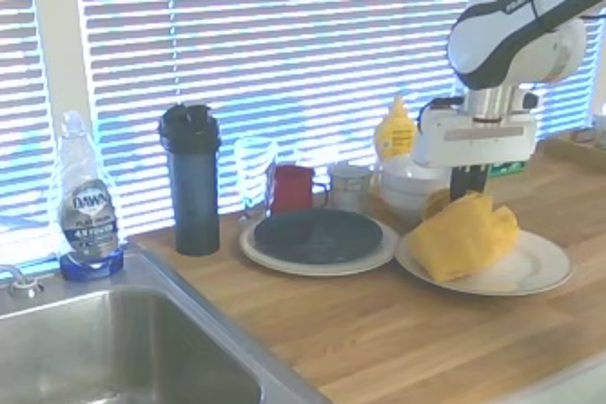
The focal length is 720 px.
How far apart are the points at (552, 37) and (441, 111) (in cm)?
17.9
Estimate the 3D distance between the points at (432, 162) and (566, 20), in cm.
28.0
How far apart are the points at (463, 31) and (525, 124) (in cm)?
24.9
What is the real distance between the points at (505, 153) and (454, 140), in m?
0.096
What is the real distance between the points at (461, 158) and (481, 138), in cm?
4.0
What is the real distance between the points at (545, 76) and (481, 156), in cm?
16.9
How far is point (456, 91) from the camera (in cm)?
99.8
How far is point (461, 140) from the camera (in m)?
1.013
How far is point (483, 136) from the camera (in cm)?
102.4
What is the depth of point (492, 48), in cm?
82.7
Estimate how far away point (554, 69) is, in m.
0.880
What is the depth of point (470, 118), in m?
1.003
